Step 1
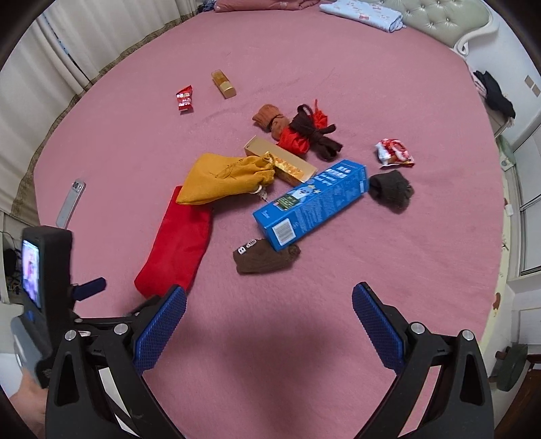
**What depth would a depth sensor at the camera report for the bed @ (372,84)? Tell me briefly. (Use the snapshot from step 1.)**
Around 40.0 centimetres.

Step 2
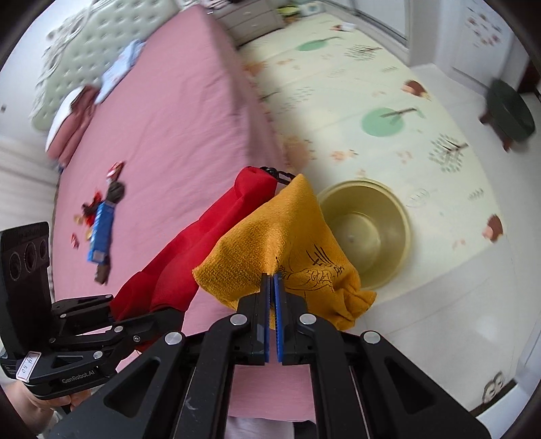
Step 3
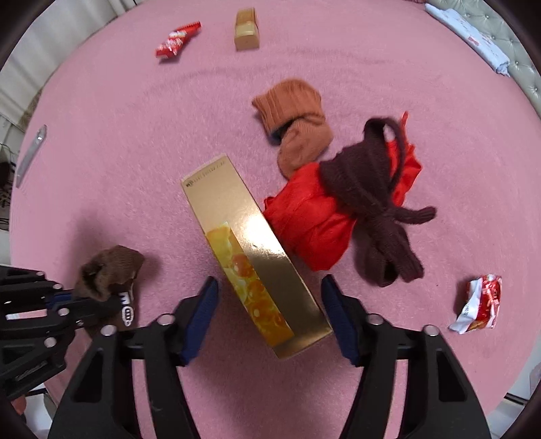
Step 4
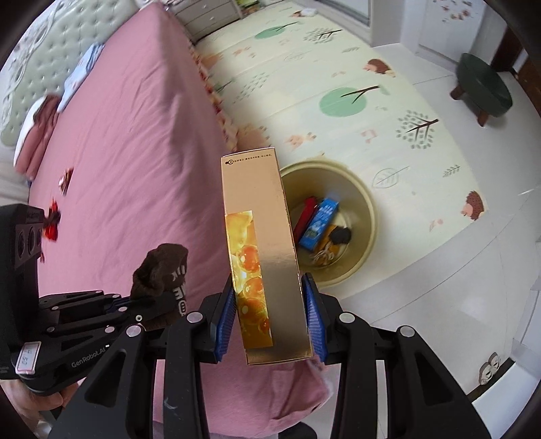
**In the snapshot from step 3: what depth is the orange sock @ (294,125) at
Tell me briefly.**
Around 12.2 centimetres.

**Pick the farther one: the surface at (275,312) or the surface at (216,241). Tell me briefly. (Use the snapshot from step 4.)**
Probably the surface at (216,241).

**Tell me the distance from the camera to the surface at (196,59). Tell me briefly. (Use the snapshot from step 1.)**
The camera is 51.0 centimetres from the surface at (196,59).

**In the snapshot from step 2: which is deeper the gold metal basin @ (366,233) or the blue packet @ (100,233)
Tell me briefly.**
the gold metal basin

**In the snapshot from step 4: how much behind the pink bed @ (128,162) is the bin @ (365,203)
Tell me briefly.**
The gap is 13.6 centimetres.

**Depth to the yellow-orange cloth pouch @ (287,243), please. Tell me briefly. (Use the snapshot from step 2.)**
I'd say 12.8 centimetres.

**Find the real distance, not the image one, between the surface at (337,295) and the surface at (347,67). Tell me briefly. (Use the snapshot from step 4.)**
My estimate is 96.0 centimetres.

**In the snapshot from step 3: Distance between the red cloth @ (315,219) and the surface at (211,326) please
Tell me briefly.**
Estimated: 9.7 centimetres.

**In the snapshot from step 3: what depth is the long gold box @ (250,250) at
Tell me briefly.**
I'd say 10.0 centimetres.

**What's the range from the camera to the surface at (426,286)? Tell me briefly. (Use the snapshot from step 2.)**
About 57.1 centimetres.

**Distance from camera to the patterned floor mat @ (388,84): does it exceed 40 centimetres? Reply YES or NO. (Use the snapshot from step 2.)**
YES

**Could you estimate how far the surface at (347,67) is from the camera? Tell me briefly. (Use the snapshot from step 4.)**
Roughly 68.5 centimetres from the viewpoint.

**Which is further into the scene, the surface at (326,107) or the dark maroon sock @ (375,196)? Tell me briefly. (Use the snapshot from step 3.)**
Probably the surface at (326,107).

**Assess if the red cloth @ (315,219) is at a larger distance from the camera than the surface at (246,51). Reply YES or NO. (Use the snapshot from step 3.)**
NO

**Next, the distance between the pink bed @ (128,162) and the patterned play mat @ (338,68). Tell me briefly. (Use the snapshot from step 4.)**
approx 92.1 centimetres

